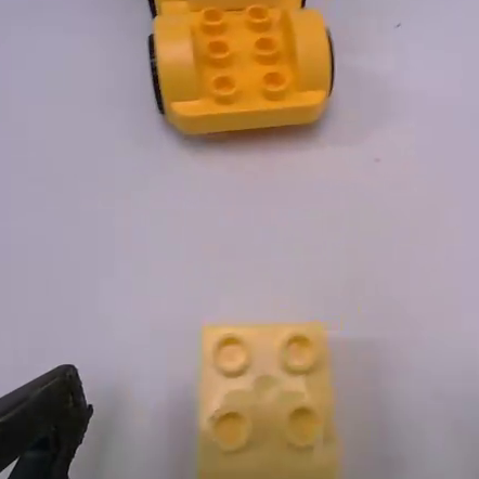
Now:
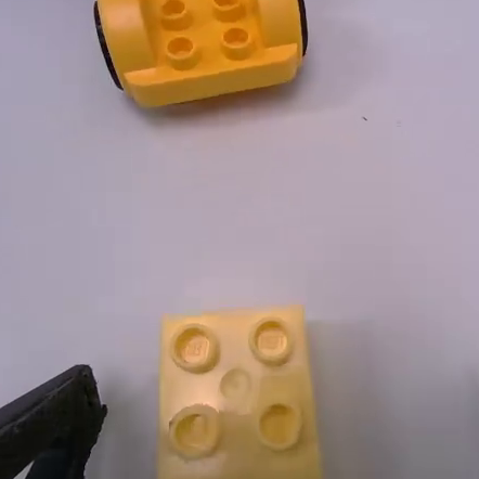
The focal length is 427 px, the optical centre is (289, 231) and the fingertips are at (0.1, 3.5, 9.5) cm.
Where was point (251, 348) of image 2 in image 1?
[280, 357]
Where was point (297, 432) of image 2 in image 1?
[320, 433]
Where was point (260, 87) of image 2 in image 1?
[291, 124]
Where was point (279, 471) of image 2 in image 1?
[303, 466]
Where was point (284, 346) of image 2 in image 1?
[308, 357]
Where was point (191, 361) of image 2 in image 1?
[227, 366]
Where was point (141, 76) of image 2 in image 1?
[186, 106]
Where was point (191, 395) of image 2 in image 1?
[226, 395]
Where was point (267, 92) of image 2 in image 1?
[295, 127]
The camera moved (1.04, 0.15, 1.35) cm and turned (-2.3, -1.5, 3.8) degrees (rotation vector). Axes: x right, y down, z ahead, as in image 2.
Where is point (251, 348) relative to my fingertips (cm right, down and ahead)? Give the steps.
Match in image 1: (280, 357)
Lens distortion: small
With the camera's turn undone = (280, 357) rotated by (2.3, 1.5, -3.8) degrees = (299, 339)
Parallax in x = 299 − 251 = 48 px
Pixels from centre = 299 − 289 = 10 px
Depth = (focal length × move right − pixels from centre × move ahead) ÷ parallax = (427 × 1.04 − 10 × 1.35) ÷ 48 = (444.08 − 13.5) ÷ 48 = 430.58 ÷ 48 = 9.0 cm
Right of the camera = (x − centre x) × depth ÷ focal length = (251 − 289) × 9.0 ÷ 427 = -0.8 cm
Down from the camera = (y − centre y) × depth ÷ focal length = (348 − 231) × 9.0 ÷ 427 = 2.5 cm
From the fingertips = (right, down, depth) − fingertips = (-0.8, 2.5, 9.0) − (0.1, 3.5, 9.5) = (-0.9, -1.0, -0.5) cm
Between the fingers? maybe
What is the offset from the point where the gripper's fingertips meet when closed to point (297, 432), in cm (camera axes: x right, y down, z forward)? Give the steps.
Match in image 1: (320, 433)
Lens distortion: small
With the camera's turn undone = (320, 433) rotated by (2.3, 1.5, -3.8) degrees = (343, 410)
Parallax in x = 343 − 297 = 46 px
Pixels from centre = 343 − 289 = 54 px
Depth = (focal length × move right − pixels from centre × move ahead) ÷ parallax = (427 × 1.04 − 54 × 1.35) ÷ 46 = (444.08 − 72.9) ÷ 46 = 371.18 ÷ 46 = 8.1 cm
Right of the camera = (x − centre x) × depth ÷ focal length = (297 − 289) × 8.1 ÷ 427 = 0.2 cm
Down from the camera = (y − centre y) × depth ÷ focal length = (432 − 231) × 8.1 ÷ 427 = 3.8 cm
From the fingertips = (right, down, depth) − fingertips = (0.2, 3.8, 8.1) − (0.1, 3.5, 9.5) = (0.1, 0.3, -1.4) cm
Between the fingers? yes
